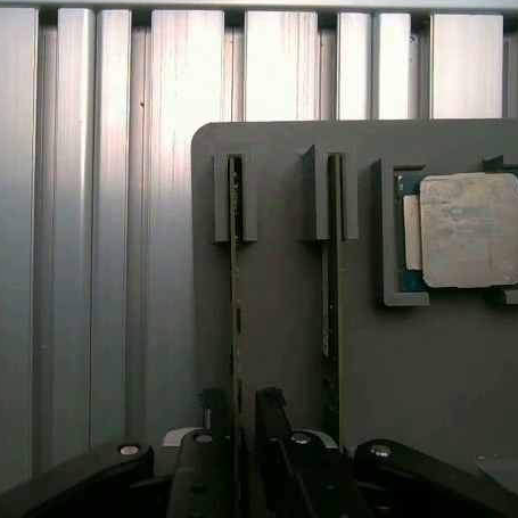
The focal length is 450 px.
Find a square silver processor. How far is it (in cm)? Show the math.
Pixel: (468, 239)
Opposite edges: (465, 173), (470, 287)
Size in pixels = √((470 - 465)² + (287 - 173)²) = 114 px
Actual size ≈ 4.3 cm
Depth = focal length × actual size / size in pixels = 450 × 4.3 / 114 = 17.0 cm
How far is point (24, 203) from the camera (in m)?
0.190
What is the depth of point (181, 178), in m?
0.189
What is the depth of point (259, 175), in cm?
18.3
